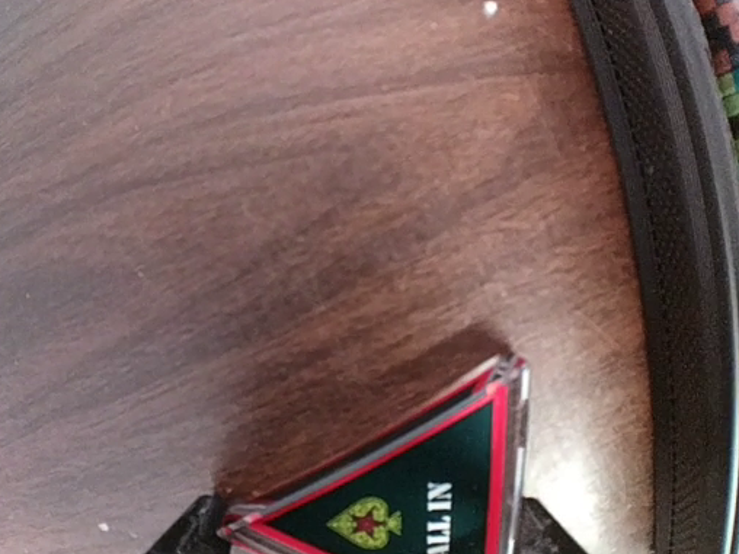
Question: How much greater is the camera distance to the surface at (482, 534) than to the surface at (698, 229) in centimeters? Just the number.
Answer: 2

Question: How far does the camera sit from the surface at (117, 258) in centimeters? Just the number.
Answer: 9

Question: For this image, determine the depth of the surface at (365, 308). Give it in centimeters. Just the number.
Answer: 9

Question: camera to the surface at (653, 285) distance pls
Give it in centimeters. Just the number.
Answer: 8

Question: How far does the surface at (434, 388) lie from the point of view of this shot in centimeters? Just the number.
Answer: 9

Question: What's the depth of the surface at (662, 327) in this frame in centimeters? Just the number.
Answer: 8

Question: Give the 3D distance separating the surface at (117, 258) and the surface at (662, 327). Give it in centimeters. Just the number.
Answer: 11

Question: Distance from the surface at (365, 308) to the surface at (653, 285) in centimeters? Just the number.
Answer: 6

